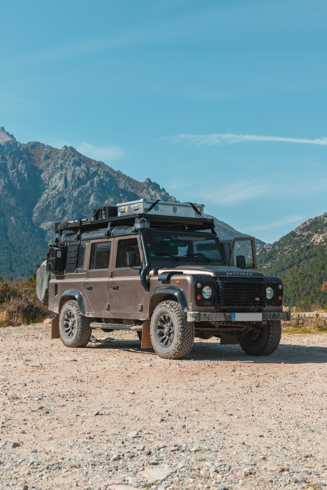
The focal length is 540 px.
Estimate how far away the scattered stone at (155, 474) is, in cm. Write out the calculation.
Opposite edges: (139, 475), (172, 471)
Real span ~ 21.0 cm
Span in pixels = sqrt((172 - 139)**2 + (475 - 471)**2) = 33 px
Distance = focal length * real span / span in pixels = 540 * 21.0 / 33 = 343.6 cm
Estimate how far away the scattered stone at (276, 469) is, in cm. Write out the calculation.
Opposite edges: (266, 469), (287, 469)
Real span ~ 13.8 cm
Span in pixels = 287 - 266 = 21 px
Distance = focal length * real span / span in pixels = 540 * 13.8 / 21 = 354.9 cm
